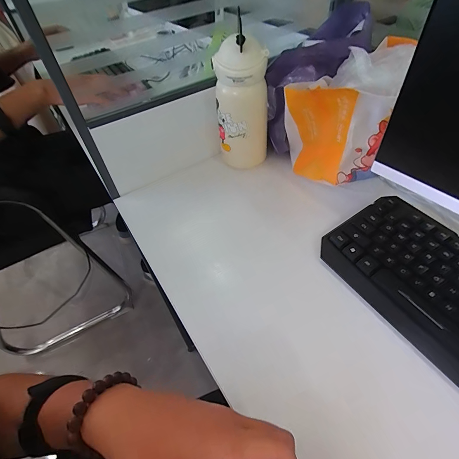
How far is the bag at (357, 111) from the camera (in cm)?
43.8
